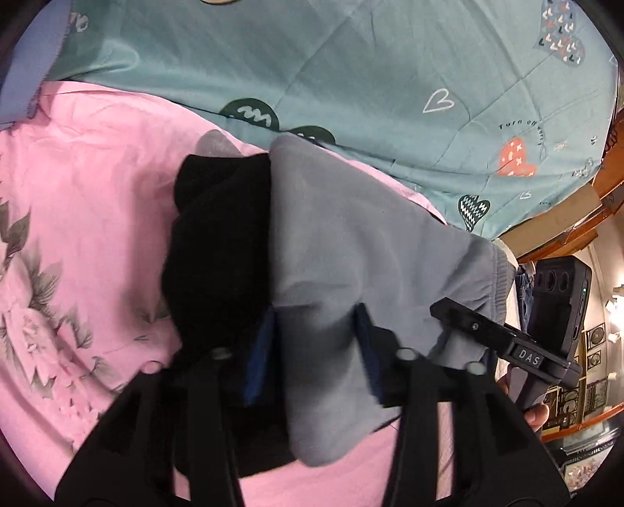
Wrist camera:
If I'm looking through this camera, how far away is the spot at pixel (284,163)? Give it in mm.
106 mm
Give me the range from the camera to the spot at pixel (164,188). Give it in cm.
14.3 cm
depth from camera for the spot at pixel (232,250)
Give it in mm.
106 mm
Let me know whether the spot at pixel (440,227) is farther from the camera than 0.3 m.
No
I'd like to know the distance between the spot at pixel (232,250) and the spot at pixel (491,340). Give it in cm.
18.6 cm
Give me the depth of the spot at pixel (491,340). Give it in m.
0.132 m
